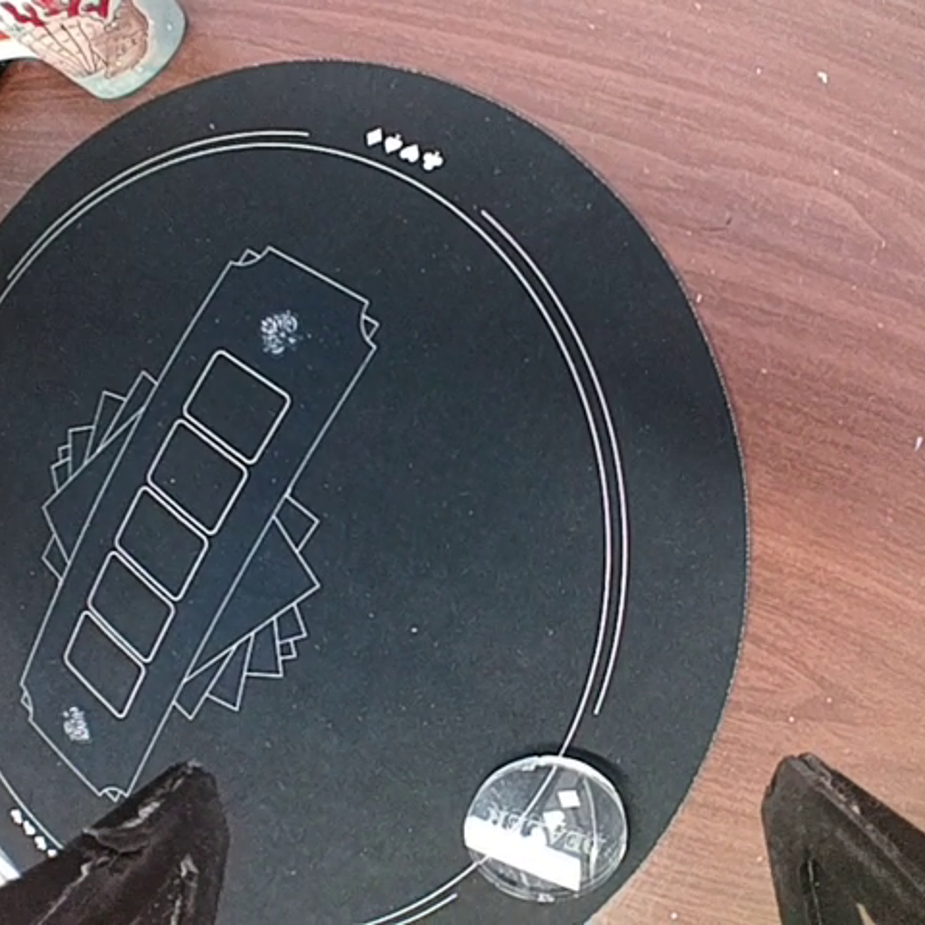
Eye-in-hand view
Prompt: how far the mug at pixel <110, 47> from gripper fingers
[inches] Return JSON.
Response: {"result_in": 15.1}

